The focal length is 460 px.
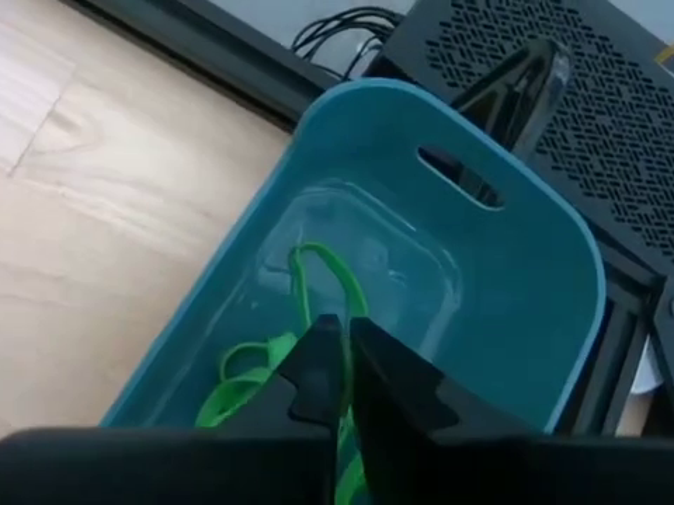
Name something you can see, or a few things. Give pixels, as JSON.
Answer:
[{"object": "green rubber band", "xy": [346, 281]}]

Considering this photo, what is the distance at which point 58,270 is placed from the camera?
5.81 inches

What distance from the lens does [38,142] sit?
149 mm

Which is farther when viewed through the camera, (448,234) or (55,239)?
(448,234)

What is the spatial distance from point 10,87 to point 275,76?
0.091 metres

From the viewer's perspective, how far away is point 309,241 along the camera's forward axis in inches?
6.67

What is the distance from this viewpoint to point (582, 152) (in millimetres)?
573

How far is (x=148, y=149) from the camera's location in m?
0.159

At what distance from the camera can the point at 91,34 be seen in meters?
0.157

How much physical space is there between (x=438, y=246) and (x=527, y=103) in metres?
0.060

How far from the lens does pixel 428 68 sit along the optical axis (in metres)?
0.522

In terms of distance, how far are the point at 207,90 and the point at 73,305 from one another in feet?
0.297

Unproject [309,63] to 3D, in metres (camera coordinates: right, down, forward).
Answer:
(-0.010, -0.068, 0.164)

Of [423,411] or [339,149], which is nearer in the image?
[423,411]

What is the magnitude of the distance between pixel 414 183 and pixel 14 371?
0.484ft

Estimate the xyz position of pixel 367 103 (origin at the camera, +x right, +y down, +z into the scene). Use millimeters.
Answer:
(8, -42, 128)

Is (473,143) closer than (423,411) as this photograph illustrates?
No

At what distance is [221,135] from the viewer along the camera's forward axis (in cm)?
16.8
